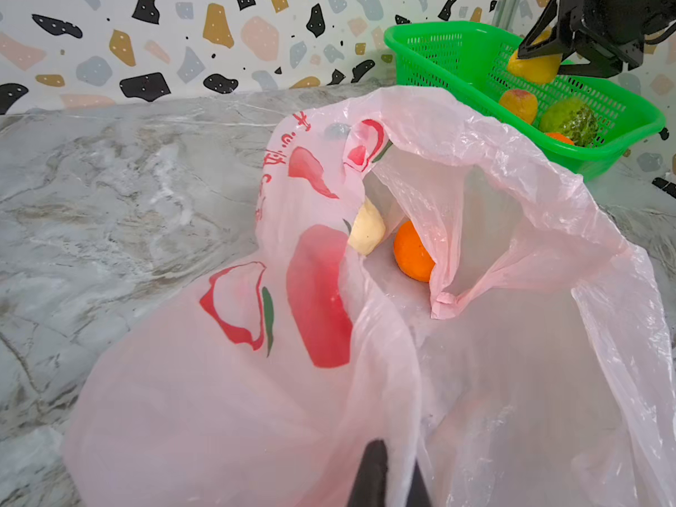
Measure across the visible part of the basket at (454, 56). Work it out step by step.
Physical size ≈ 37.4 cm
Opposite edges: (393, 27), (630, 145)
Apparent size = √((630 - 393)² + (145 - 27)²) = 265 px
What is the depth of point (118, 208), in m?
0.370
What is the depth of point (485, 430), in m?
0.277
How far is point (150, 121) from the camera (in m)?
0.475
